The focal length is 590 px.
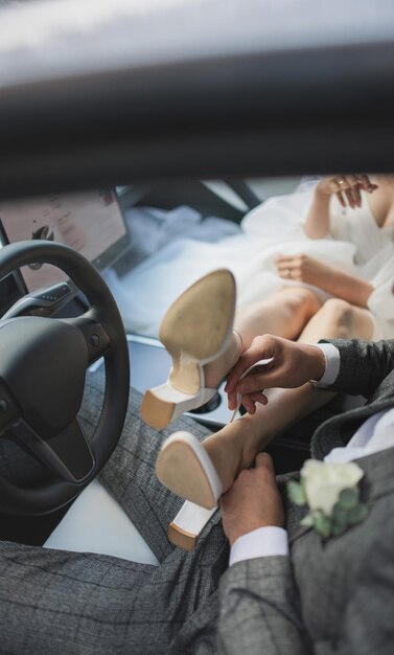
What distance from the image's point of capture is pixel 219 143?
21 centimetres

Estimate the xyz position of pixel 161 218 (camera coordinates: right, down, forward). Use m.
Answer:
(-0.12, -0.37, 1.99)

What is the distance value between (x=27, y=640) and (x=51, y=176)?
681 mm

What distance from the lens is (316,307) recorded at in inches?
47.9

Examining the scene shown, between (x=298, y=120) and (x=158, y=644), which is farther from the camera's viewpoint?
(x=158, y=644)

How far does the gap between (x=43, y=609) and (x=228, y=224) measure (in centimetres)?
142

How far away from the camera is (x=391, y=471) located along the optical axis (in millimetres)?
547

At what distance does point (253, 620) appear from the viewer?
0.58 m

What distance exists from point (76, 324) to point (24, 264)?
0.37 ft

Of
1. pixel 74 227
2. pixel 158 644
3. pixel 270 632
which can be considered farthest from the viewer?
pixel 74 227

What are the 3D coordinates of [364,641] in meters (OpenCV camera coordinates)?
(0.13, 0.25, 0.47)

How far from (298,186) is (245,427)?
1.18 metres

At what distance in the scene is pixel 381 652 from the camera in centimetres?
46

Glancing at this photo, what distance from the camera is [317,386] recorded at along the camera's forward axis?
0.90m

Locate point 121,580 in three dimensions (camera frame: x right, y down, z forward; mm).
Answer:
(-100, 335, 783)

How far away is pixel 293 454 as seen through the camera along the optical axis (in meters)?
0.94

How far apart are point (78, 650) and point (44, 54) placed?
702mm

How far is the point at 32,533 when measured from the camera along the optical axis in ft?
3.11

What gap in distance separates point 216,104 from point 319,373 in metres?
0.68

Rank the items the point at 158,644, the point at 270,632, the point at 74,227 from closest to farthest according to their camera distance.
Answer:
the point at 270,632
the point at 158,644
the point at 74,227

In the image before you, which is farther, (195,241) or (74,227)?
(195,241)

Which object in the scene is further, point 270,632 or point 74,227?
point 74,227

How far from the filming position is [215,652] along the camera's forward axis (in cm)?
67
